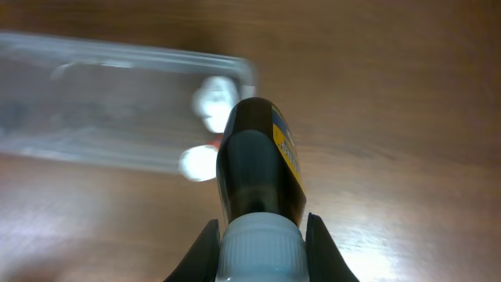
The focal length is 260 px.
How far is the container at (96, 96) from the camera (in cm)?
39.6
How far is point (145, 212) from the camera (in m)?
0.41
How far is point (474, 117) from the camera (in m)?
0.37
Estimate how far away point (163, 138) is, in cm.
38.9
